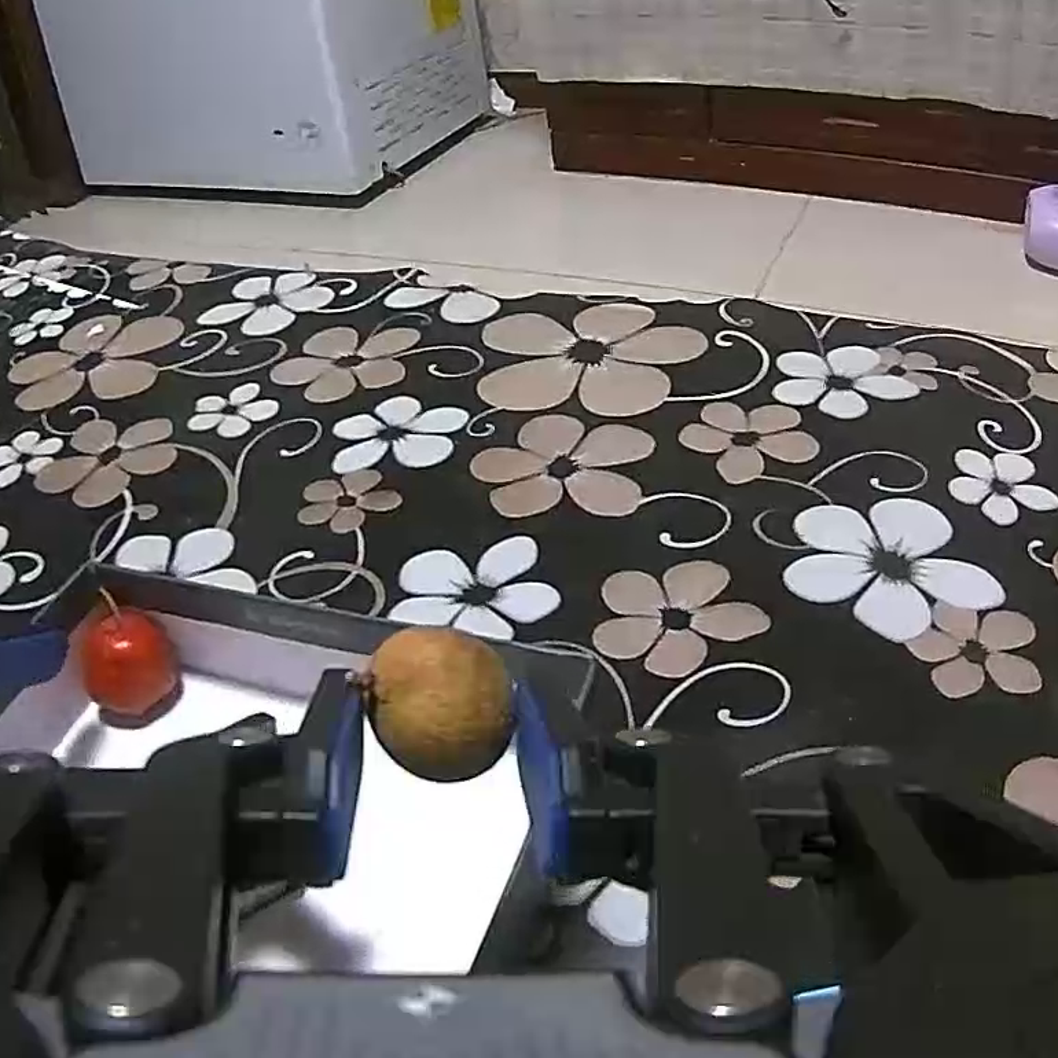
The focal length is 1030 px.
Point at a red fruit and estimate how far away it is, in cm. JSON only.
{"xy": [127, 660], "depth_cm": 30.9}
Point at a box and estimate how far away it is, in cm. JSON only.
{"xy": [275, 627], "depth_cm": 30.1}
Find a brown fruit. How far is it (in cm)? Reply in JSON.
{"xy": [439, 702], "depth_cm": 13.1}
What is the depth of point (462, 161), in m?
2.046
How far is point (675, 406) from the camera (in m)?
0.417
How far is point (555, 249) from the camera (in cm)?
162.0
